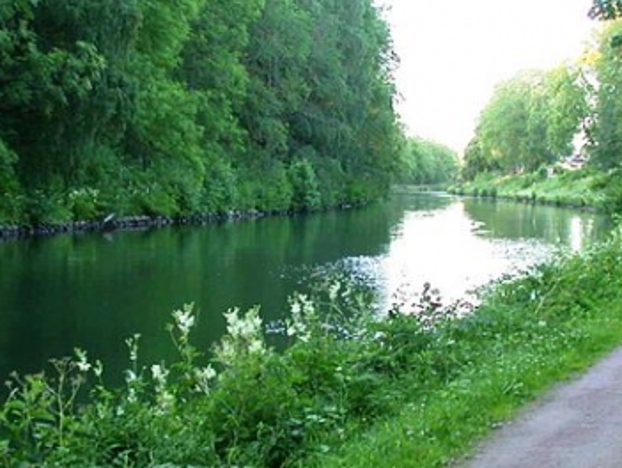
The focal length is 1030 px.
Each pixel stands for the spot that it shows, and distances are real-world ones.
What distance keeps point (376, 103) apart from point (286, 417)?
219 ft

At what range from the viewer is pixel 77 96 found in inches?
1505

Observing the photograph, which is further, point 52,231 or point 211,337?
point 52,231

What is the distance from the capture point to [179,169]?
48489 millimetres

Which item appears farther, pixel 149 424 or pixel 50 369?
pixel 50 369

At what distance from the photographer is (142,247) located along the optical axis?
33.9 m

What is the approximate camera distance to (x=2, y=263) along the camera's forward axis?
27214 millimetres

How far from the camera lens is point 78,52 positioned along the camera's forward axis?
38.8 m

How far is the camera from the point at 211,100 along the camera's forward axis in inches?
2096

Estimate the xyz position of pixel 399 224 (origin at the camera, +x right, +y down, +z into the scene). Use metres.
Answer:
(4.48, -0.47, 52.31)

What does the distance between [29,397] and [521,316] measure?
8646 mm

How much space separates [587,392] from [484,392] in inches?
45.5

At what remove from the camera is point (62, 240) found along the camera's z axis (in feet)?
117

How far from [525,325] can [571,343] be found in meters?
1.53

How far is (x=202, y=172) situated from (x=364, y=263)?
21276 mm

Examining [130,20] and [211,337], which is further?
[130,20]

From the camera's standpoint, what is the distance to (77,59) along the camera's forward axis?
37911mm

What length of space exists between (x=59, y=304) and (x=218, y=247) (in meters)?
15.1

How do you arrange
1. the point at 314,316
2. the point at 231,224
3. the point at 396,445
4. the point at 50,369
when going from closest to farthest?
1. the point at 396,445
2. the point at 314,316
3. the point at 50,369
4. the point at 231,224

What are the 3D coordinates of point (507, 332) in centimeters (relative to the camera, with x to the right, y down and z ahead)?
(254, 128, 1331)

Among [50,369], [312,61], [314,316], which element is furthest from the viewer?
[312,61]

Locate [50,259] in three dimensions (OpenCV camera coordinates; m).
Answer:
(-7.25, 0.72, 28.59)

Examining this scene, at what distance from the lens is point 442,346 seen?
38.7 feet
